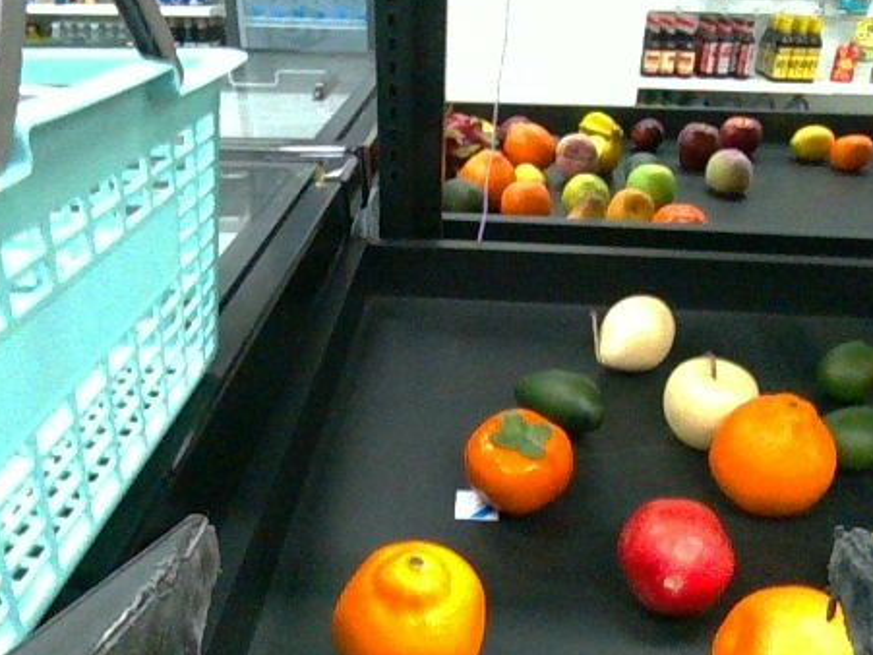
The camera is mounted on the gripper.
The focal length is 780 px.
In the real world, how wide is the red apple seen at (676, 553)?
7.4 centimetres
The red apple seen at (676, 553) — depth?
51.8 centimetres
